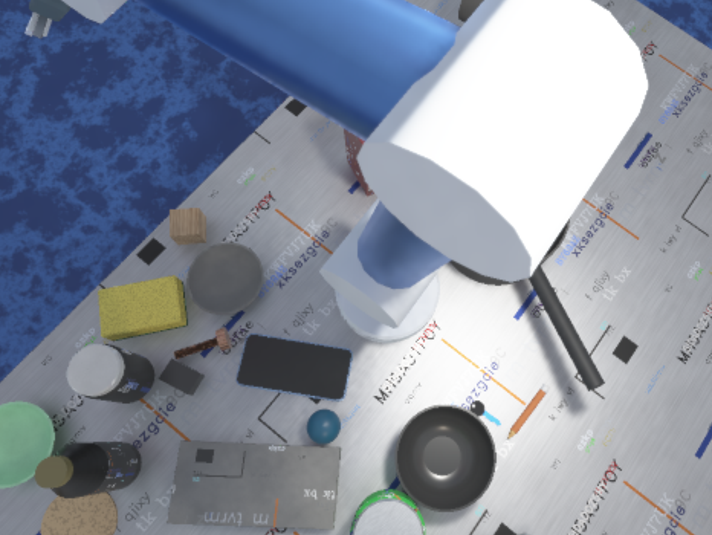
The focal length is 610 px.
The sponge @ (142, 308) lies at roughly 83.1 centimetres from the camera.
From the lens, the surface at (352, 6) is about 32.9 centimetres away.
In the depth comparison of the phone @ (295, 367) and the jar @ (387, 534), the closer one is the jar.
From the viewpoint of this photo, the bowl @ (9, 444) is 82.4 centimetres away.
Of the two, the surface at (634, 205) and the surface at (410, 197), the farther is the surface at (634, 205).
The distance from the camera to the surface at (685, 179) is 88.4 centimetres.
